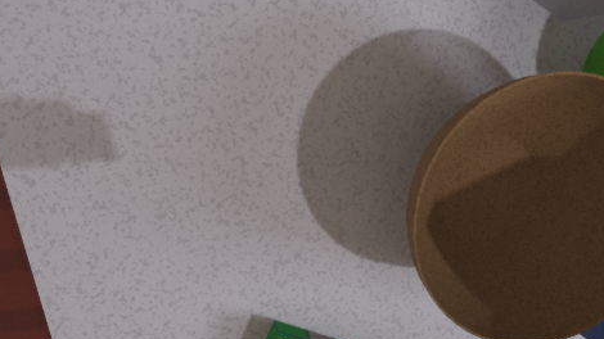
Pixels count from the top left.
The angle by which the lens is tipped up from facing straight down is 15°.
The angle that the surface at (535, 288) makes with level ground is 59°.
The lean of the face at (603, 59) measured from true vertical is 6°.
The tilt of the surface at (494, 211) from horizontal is 0°.
